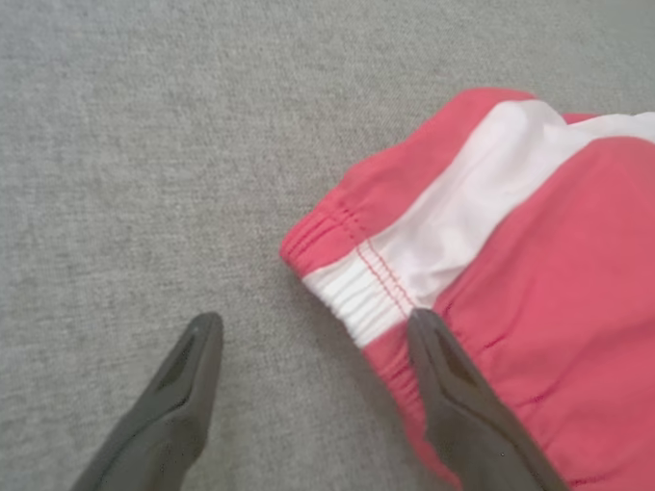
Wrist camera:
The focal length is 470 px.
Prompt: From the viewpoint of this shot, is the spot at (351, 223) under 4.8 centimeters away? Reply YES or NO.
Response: NO

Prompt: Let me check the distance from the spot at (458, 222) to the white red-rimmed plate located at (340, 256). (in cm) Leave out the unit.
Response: White red-rimmed plate not visible

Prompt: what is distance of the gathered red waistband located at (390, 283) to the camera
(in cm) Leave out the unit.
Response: 11

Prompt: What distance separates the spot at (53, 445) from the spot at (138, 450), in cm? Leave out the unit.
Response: 3

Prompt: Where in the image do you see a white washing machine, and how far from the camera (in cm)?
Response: Not found

